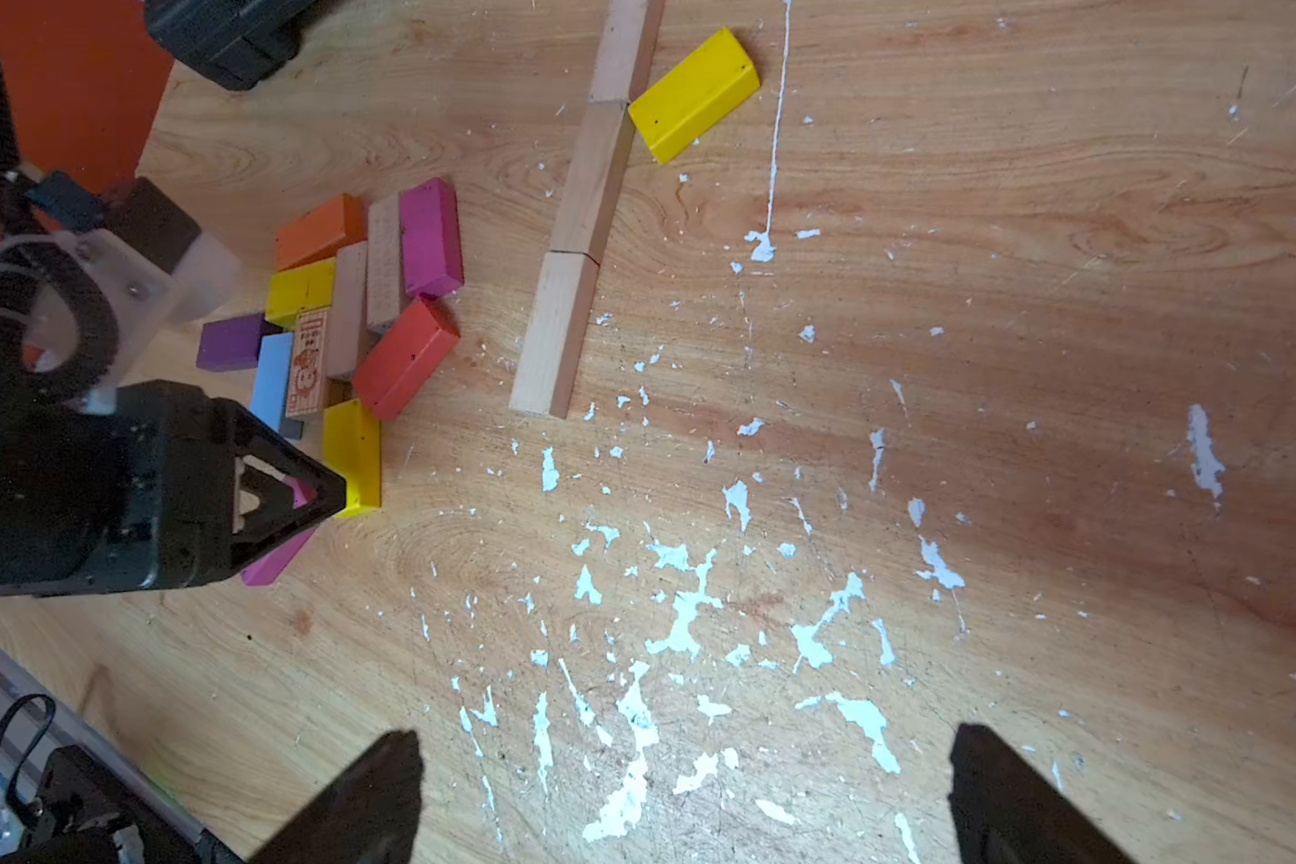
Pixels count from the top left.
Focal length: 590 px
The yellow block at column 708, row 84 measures 3.4cm across.
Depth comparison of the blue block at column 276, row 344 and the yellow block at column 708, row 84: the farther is the blue block.
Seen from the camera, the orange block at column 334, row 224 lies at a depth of 36.4cm.
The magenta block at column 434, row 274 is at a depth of 32.6cm.
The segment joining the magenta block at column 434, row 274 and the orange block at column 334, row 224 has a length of 9.5cm.
